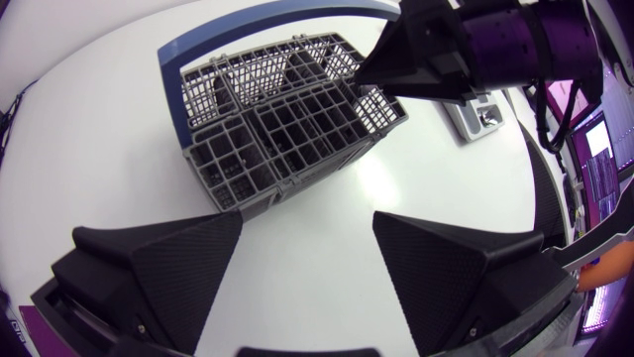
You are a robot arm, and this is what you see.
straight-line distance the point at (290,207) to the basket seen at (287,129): 12.8 cm.
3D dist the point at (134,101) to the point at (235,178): 28.9 cm.
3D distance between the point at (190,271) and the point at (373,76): 15.5 cm.
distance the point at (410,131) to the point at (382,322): 32.9 cm.
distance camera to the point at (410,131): 38.5 cm.
